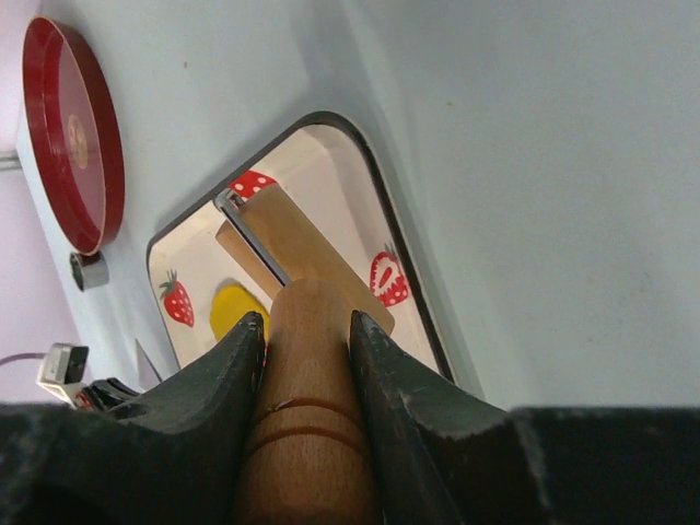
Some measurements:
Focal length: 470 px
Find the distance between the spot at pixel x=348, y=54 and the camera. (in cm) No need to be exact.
The camera is 26 cm from the spot at pixel x=348, y=54.
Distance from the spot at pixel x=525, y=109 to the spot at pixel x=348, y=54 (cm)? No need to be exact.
About 11 cm.
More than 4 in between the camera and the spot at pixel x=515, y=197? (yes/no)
Yes
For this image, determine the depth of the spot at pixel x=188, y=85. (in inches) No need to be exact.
I'd estimate 15 in.
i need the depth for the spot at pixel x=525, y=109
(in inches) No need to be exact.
The spot at pixel x=525, y=109 sits about 8 in away.
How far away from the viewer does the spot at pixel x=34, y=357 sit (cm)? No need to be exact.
84 cm, roughly.
